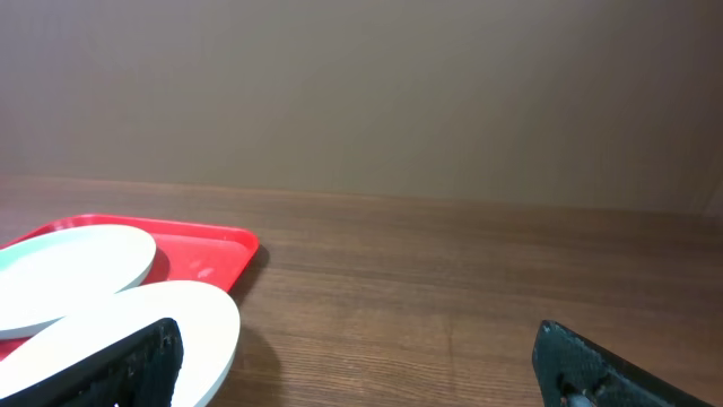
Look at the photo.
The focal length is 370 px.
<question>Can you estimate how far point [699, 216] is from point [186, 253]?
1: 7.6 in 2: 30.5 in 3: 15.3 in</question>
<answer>2</answer>
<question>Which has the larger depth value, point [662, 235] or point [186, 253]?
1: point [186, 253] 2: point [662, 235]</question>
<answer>2</answer>
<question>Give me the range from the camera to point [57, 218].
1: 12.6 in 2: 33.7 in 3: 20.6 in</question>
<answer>3</answer>
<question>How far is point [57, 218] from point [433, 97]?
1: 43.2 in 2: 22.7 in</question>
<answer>2</answer>
